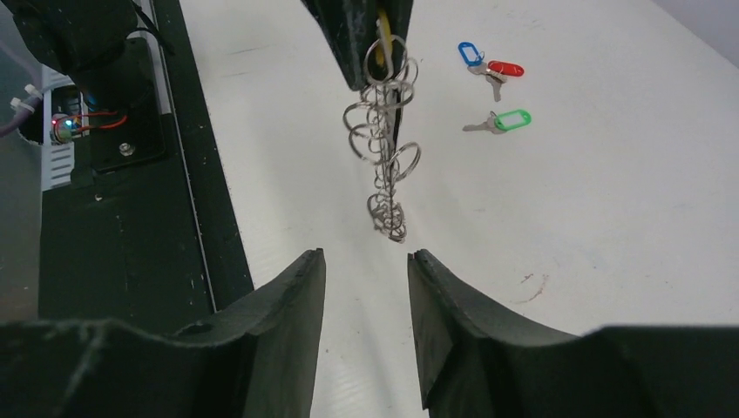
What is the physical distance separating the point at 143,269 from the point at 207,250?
54mm

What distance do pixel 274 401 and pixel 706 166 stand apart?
0.545 metres

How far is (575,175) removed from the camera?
407 mm

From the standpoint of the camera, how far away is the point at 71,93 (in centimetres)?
40.8

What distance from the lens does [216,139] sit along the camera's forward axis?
15.71 inches

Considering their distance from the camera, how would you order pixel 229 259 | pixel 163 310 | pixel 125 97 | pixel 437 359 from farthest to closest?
pixel 125 97, pixel 229 259, pixel 163 310, pixel 437 359

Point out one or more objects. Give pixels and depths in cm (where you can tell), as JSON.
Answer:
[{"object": "green key", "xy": [504, 121], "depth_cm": 43.6}, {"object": "yellow tag", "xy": [383, 19], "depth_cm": 13.0}, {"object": "keyring", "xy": [383, 148]}]

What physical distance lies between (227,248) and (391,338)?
0.167 meters

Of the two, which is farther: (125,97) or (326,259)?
(125,97)

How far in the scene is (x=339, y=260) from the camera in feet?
1.114

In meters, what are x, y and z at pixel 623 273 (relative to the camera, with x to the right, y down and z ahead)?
(0.239, 0.058, 0.351)

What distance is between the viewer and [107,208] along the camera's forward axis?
34.8cm

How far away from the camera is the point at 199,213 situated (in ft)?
1.173

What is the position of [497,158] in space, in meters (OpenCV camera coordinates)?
(0.139, -0.058, 0.411)

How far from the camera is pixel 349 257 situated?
34.2 cm

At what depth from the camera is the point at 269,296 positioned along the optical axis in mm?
94

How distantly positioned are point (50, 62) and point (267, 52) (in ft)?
0.726

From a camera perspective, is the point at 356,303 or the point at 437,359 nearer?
the point at 437,359
